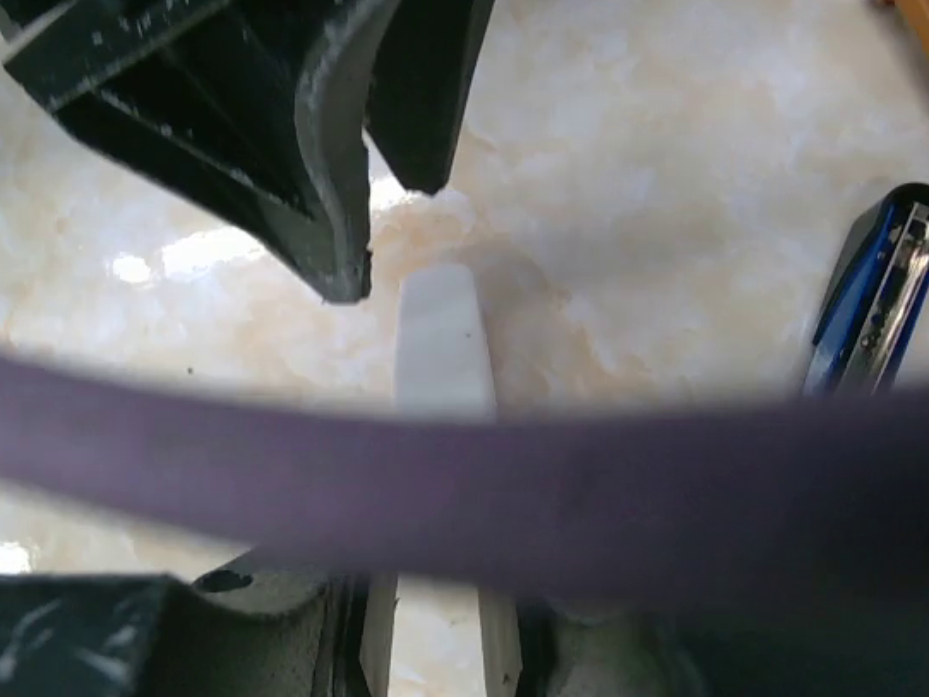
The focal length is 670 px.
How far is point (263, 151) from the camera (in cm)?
13.5
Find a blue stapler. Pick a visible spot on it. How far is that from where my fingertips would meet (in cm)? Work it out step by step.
Where the fingertips would meet: pixel (439, 451), depth: about 14.9 cm
Blue stapler: pixel (895, 247), depth: about 24.0 cm
Forward = object depth - fingertip depth = 24.0 - 14.9 = 9.1 cm
Right of the fingertips: about 16.2 cm
Down from the fingertips: about -6.1 cm
Straight-line distance = sqrt(forward^2 + right^2 + down^2) = sqrt(9.1^2 + 16.2^2 + (-6.1)^2) = 19.6 cm
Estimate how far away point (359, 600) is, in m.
0.072
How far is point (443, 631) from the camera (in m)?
0.261
